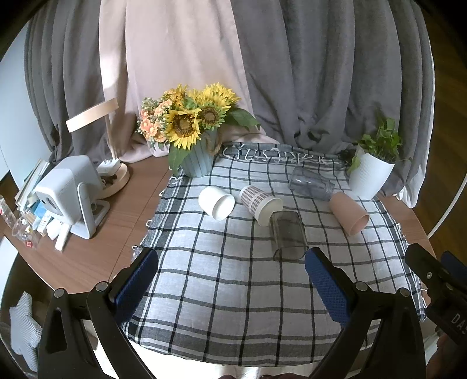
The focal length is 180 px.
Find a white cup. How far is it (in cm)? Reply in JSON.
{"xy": [217, 202], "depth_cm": 37.2}
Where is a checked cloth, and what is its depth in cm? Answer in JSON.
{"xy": [222, 291], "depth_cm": 28.5}
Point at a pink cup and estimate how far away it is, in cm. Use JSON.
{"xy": [349, 213], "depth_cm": 34.7}
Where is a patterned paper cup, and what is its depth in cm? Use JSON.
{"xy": [260, 203], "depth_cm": 36.5}
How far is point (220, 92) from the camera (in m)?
0.412
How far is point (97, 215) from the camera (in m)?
0.399
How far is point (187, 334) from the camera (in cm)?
22.3
